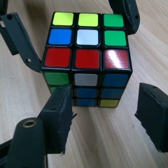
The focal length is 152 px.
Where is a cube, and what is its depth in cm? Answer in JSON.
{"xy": [87, 57], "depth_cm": 8.1}
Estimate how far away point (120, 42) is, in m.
0.086
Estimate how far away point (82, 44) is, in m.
0.084
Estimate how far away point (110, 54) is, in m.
0.082
